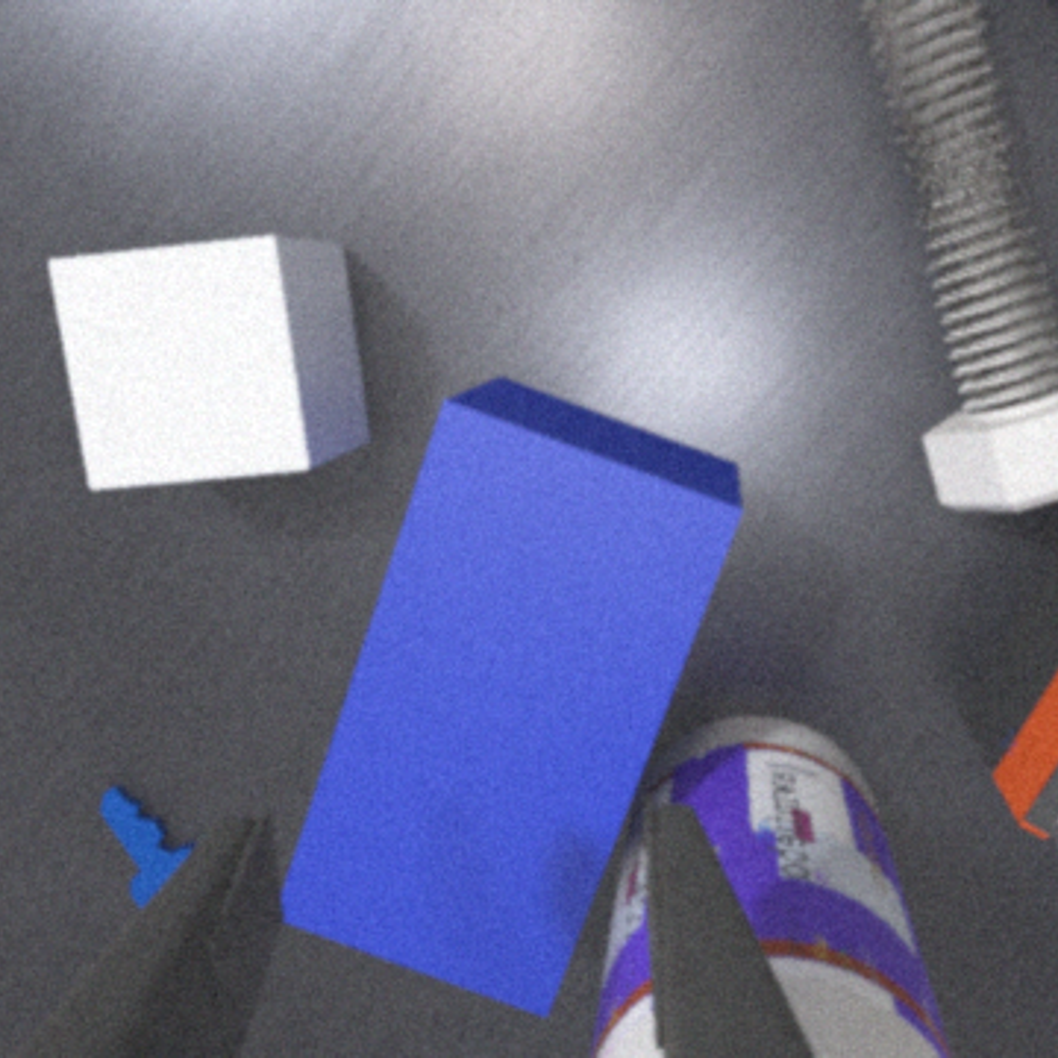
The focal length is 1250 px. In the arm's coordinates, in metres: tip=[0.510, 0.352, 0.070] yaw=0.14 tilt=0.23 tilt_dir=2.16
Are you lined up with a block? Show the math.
Block: pixel (509, 689)
Spot straight below the gripper: (535, 694)
Offset right in the image ≈ -0.004 m
Offset up in the image ≈ 0.001 m
Image right, in the arm's axes = (cos(yaw), sin(yaw)) = (cos(0.14), sin(0.14)) = (0.990, 0.140)
Image up, in the arm's axes = (-sin(yaw), cos(yaw)) = (-0.140, 0.990)
Move = offset right × image right + offset up × image up = -0.004 × (0.990, 0.140) + 0.001 × (-0.140, 0.990) = (-0.004, 0.000) m
Target = tip + move = (0.510, 0.352) + (-0.004, 0.000) = (0.506, 0.352) m
Distance to move = √((-0.004)² + 0.000²) = 0.004 m
Lined up (within 0.02 m)? 0.004 < 0.02, so yes
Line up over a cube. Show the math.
Cube: pixel (210, 360)
Spot straight below the gripper: (535, 694)
Offset right in the image ≈ -0.054 m
Offset up in the image ≈ 0.053 m
Image right, in the arm's axes = (cos(yaw), sin(yaw)) = (cos(0.14), sin(0.14)) = (0.990, 0.140)
Image up, in the arm's axes = (-sin(yaw), cos(yaw)) = (-0.140, 0.990)
Move = offset right × image right + offset up × image up = -0.054 × (0.990, 0.140) + 0.053 × (-0.140, 0.990) = (-0.061, 0.045) m
Target = tip + move = (0.510, 0.352) + (-0.061, 0.045) = (0.449, 0.397) m
Distance to move = √((-0.061)² + 0.045²) = 0.076 m
Lined up already (within 0.02 m)? 0.076 ≥ 0.02, so no
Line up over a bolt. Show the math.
Bolt: pixel (997, 301)
Spot straight below the gripper: (535, 694)
Offset right in the image ≈ 0.078 m
Offset up in the image ≈ 0.061 m
Image right, in the arm's axes = (cos(yaw), sin(yaw)) = (cos(0.14), sin(0.14)) = (0.990, 0.140)
Image up, in the arm's axes = (-sin(yaw), cos(yaw)) = (-0.140, 0.990)
Move = offset right × image right + offset up × image up = 0.078 × (0.990, 0.140) + 0.061 × (-0.140, 0.990) = (0.069, 0.071) m
Target = tip + move = (0.510, 0.352) + (0.069, 0.071) = (0.579, 0.423) m
Distance to move = √(0.069² + 0.071²) = 0.099 m
Lined up already (within 0.02 m)? 0.099 ≥ 0.02, so no
